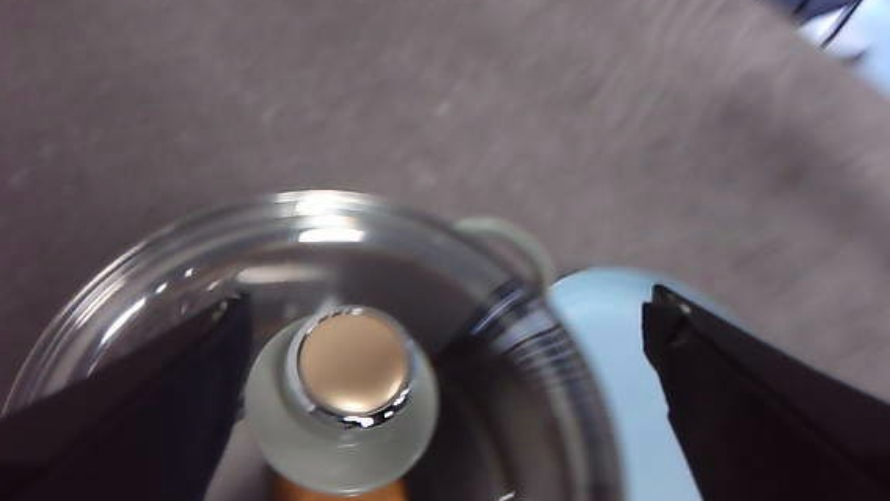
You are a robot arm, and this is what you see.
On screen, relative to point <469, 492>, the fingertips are higher.
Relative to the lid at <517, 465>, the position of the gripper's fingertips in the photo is higher.
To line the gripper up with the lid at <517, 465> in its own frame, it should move 3.2 centimetres to the right and 18.3 centimetres down.
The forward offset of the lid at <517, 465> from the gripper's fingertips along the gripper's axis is 15.7 centimetres.
